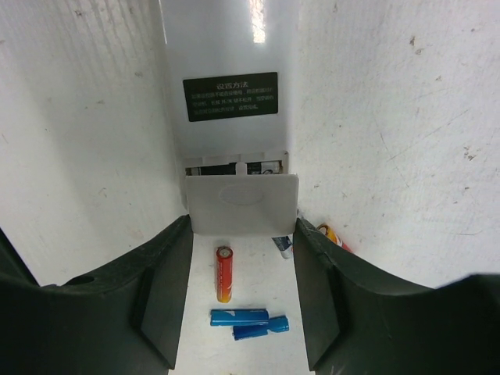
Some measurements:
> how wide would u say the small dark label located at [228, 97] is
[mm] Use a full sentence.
Measured across, the small dark label located at [228, 97] comes to 17 millimetres.
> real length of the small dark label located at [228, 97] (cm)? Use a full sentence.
The longest measurement of the small dark label located at [228, 97] is around 3.6 centimetres.
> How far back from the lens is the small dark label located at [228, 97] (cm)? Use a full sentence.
In camera coordinates, the small dark label located at [228, 97] has a depth of 12.2 centimetres.
